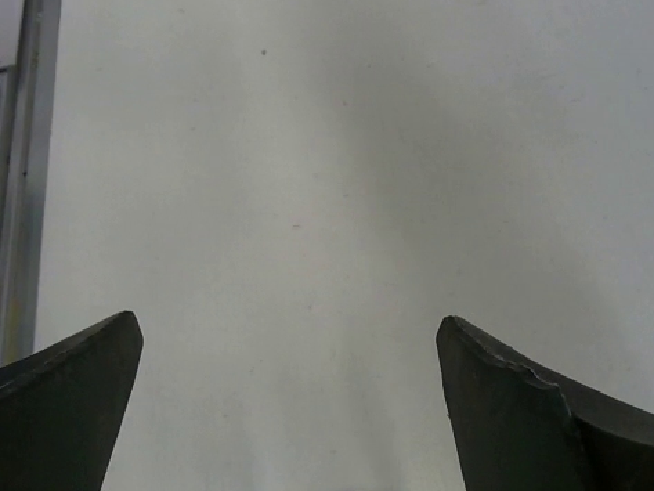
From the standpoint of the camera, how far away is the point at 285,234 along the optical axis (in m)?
0.402

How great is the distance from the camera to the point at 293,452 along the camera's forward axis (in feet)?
1.048

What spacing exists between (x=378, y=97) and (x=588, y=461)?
0.419 metres

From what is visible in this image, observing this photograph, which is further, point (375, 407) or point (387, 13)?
point (387, 13)

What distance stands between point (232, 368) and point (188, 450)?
0.057 meters

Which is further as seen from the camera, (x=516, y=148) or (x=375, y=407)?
(x=516, y=148)

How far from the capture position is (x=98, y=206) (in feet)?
1.442

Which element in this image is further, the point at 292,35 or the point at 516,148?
the point at 292,35

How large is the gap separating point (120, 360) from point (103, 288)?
288 mm

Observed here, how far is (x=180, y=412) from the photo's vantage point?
341mm

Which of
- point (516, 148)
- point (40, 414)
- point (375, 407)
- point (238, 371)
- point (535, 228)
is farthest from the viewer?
point (516, 148)

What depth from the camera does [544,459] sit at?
8.4cm

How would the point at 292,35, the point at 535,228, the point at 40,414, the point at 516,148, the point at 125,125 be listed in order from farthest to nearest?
the point at 292,35 → the point at 125,125 → the point at 516,148 → the point at 535,228 → the point at 40,414

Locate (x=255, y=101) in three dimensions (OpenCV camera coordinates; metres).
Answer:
(-0.063, -0.126, 0.479)

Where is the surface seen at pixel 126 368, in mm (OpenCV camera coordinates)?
(-52, 32, 138)

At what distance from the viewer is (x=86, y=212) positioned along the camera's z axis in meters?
0.438

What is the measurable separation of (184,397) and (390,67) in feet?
1.058

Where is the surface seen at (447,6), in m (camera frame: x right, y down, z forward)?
(0.110, -0.220, 0.510)

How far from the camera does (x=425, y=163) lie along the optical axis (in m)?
0.420

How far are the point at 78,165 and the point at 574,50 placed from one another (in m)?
0.433

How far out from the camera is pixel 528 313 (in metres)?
0.347

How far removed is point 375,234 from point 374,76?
16.0 cm

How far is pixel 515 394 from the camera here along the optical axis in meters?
0.097
